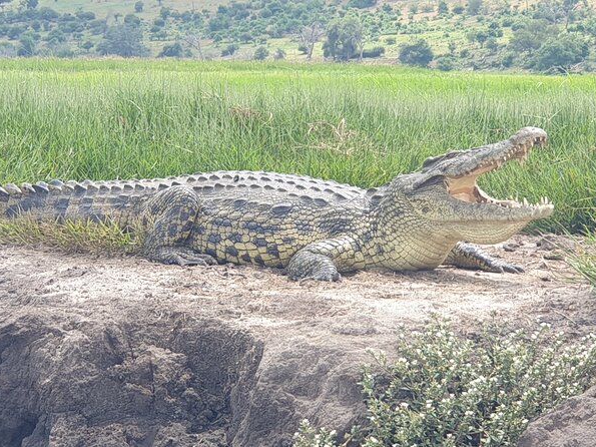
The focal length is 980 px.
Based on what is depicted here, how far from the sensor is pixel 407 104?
34.8ft

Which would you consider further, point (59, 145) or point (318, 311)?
point (59, 145)

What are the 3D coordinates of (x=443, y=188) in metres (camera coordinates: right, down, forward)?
(0.88, -0.21, 5.95)

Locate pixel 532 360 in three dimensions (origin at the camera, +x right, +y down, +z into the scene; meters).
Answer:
(0.90, 0.53, 3.79)

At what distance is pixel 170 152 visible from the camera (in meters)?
8.17

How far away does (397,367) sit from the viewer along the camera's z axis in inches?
145

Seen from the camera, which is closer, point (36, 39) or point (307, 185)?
point (307, 185)

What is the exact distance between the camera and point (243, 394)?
4.15 metres

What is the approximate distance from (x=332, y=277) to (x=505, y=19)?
2712 inches

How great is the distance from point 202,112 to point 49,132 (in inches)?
61.2

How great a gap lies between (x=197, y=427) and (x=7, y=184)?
10.7ft

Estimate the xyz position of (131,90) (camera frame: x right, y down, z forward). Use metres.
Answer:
(-1.66, -1.32, 9.80)

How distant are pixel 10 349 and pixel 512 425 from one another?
90.1 inches

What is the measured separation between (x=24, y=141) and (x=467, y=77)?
1674 cm

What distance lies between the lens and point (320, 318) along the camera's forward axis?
4469 millimetres

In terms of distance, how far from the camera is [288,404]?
392 centimetres

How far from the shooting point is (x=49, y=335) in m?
4.44

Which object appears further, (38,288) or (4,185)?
(4,185)

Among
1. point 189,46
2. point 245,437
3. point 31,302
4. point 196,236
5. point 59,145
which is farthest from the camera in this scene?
point 189,46

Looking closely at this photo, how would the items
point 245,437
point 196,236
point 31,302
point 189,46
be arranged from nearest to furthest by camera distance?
1. point 245,437
2. point 31,302
3. point 196,236
4. point 189,46

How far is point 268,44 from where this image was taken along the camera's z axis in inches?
2990

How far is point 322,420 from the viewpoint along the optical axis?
12.3 feet

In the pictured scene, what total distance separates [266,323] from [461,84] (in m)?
14.2
